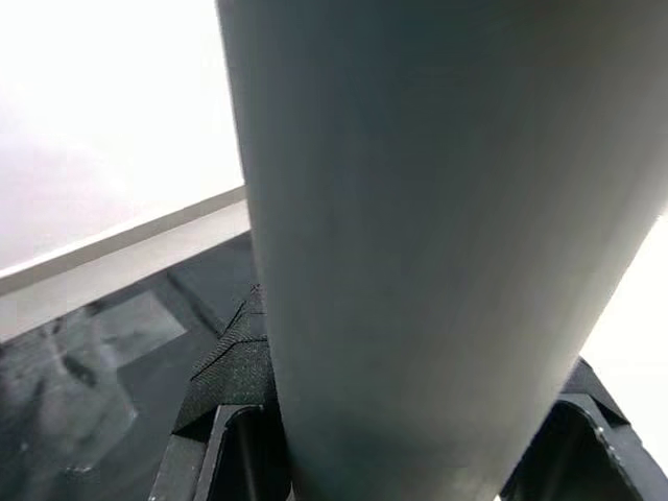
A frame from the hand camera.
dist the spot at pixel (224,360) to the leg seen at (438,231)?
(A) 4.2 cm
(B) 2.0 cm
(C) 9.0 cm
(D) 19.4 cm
A
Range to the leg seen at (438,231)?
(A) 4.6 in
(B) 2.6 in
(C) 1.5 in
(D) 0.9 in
C
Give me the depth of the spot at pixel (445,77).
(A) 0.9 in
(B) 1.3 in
B
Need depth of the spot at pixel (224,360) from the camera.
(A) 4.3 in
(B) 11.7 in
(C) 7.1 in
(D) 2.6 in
D
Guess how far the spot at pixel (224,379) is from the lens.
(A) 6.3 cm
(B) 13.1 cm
A
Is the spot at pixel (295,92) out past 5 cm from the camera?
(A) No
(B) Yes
A
